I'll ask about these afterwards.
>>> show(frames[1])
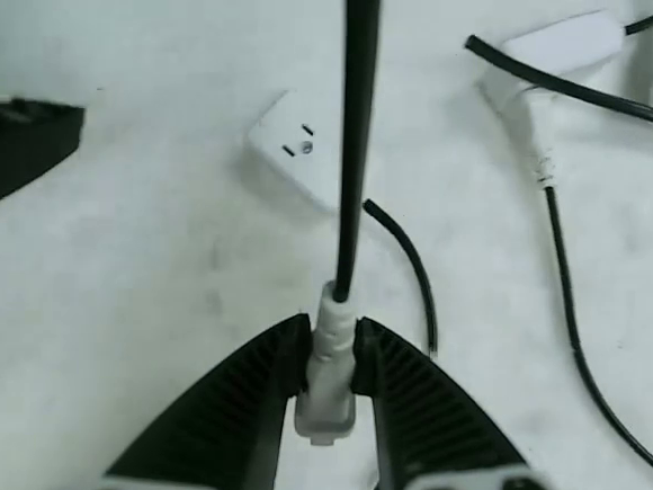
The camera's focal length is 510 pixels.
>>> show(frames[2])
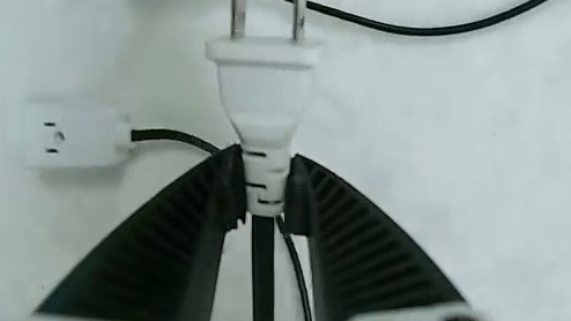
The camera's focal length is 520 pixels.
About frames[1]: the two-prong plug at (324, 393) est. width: 12 millimeters
